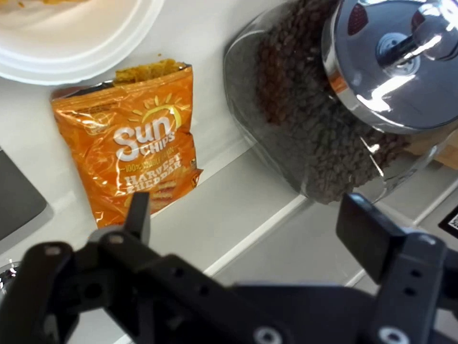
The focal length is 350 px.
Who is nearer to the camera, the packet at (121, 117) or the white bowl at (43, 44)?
the white bowl
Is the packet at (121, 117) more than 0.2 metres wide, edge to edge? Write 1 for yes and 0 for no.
0
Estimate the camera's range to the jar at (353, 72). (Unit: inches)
10.2 inches
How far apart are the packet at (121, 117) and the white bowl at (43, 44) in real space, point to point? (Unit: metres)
0.086 metres
